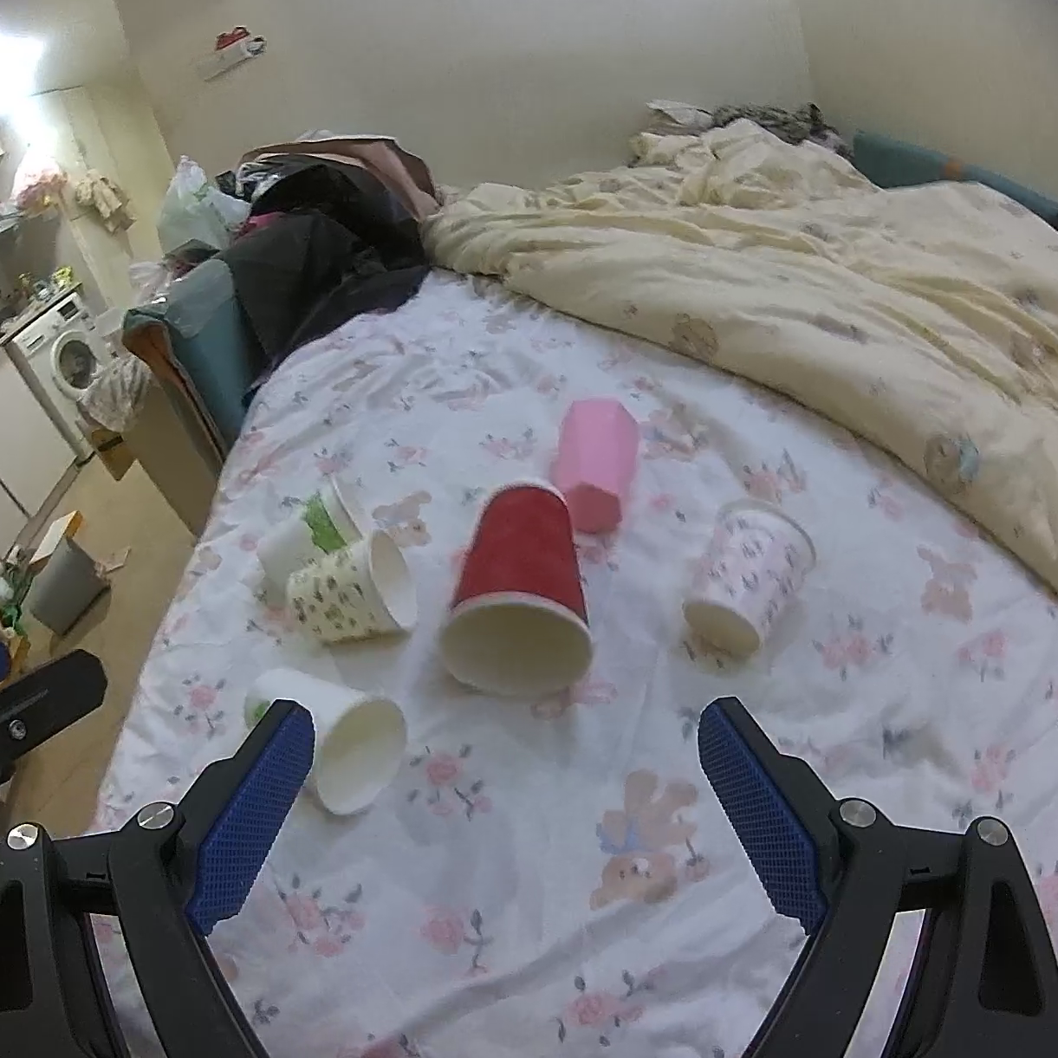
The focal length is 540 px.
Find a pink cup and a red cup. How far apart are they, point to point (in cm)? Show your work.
Pink cup: at (597, 470), depth ≈ 37.8 cm
Red cup: at (519, 591), depth ≈ 27.1 cm
Gap in the image plane ≈ 10.0 cm
Depth gap = 37.8 - 27.1 = 10.7 cm
Distance = √(gap in the image plane² + depth gap²) = √(10.0² + 10.7²) = 14.6 cm
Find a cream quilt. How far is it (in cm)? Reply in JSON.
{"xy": [918, 288], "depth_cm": 43.9}
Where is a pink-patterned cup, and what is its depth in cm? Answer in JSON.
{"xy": [749, 582], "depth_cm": 27.5}
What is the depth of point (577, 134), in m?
1.191
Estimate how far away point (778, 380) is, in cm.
42.6
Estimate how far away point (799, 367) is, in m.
0.400
